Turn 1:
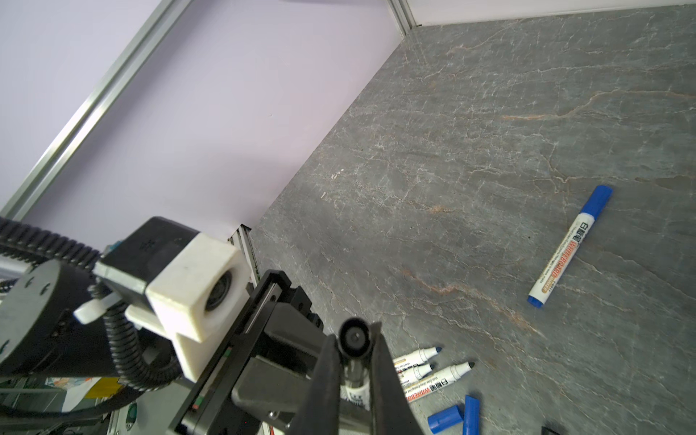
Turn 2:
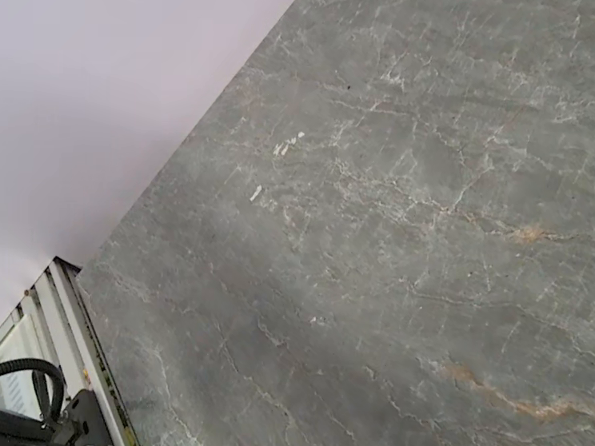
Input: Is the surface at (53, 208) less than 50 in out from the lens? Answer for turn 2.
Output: Yes.
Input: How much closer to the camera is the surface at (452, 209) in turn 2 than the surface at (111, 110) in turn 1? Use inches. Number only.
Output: 3.5
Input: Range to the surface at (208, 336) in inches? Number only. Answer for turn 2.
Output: 19.2
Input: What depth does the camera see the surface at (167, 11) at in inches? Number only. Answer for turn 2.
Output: 25.3
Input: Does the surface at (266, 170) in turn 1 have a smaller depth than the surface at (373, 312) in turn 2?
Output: No.
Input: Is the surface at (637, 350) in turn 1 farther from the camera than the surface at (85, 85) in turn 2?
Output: No.
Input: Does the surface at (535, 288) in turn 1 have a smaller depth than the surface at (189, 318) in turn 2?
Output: Yes.
